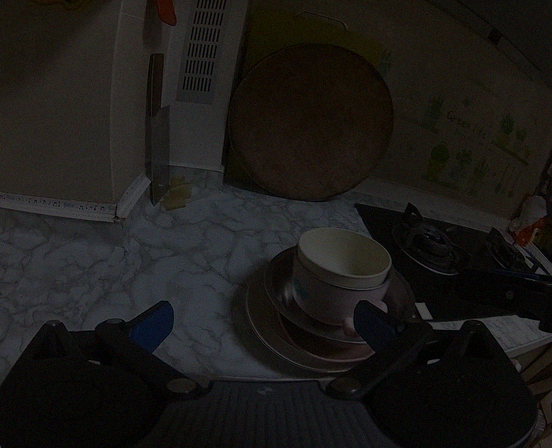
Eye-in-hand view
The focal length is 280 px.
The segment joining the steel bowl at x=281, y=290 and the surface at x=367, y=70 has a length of 48.8 centimetres.
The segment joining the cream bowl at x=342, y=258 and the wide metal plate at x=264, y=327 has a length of 13.1 centimetres.
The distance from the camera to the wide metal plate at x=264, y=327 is 31.1 centimetres.
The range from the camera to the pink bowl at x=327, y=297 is 28.5 centimetres.
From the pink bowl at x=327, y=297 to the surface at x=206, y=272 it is 20.4 centimetres.
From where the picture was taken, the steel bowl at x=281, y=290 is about 32.5 centimetres away.
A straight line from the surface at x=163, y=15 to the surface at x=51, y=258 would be 41.9 centimetres long.
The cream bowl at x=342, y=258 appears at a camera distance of 35.1 centimetres.
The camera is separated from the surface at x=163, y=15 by 30.9 centimetres.
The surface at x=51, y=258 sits 34.3 centimetres from the camera.
